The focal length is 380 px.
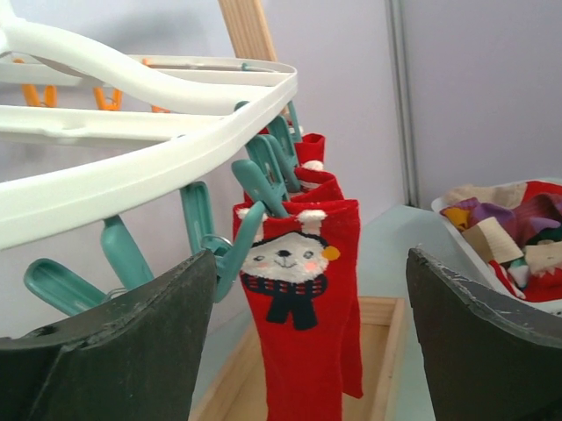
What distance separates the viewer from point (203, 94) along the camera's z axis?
0.755 ft

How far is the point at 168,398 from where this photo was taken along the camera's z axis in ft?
0.34

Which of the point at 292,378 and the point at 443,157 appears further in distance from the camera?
the point at 443,157

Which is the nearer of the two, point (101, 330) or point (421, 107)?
point (101, 330)

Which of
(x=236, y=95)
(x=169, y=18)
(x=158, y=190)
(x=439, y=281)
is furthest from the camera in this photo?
(x=169, y=18)

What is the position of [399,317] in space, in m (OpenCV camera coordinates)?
(0.176, 0.158, 0.542)

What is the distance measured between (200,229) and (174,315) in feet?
0.21

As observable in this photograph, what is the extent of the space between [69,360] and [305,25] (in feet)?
2.39

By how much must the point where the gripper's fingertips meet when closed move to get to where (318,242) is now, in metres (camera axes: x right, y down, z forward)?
(0.012, 0.002, 0.089)

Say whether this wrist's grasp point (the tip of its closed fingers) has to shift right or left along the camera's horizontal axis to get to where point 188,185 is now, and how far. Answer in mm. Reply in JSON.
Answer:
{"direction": "left", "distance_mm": 49}

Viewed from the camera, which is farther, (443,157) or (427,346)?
(443,157)

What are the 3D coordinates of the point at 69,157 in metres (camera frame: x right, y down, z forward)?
(-0.272, -0.069, 0.513)

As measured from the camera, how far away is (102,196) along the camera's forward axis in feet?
0.37

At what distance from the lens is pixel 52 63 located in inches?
10.04

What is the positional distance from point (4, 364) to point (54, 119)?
15.4 centimetres

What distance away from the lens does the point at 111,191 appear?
0.379ft

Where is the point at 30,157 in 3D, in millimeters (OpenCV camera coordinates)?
(-305, -65, 488)

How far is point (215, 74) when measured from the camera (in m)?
0.30

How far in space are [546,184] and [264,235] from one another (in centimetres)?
62.8

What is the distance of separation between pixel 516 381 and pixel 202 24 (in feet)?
2.02

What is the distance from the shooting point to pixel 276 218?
223 millimetres

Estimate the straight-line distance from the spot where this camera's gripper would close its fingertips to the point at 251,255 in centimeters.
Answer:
9.7

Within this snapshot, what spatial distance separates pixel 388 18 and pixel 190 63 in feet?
1.87

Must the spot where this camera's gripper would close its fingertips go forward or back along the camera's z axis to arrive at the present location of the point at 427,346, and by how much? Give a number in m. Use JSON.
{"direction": "back", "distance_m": 0.032}

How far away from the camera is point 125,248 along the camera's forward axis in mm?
121

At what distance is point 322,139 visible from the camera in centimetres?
34.2

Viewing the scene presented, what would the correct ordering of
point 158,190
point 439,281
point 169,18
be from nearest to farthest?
1. point 439,281
2. point 158,190
3. point 169,18
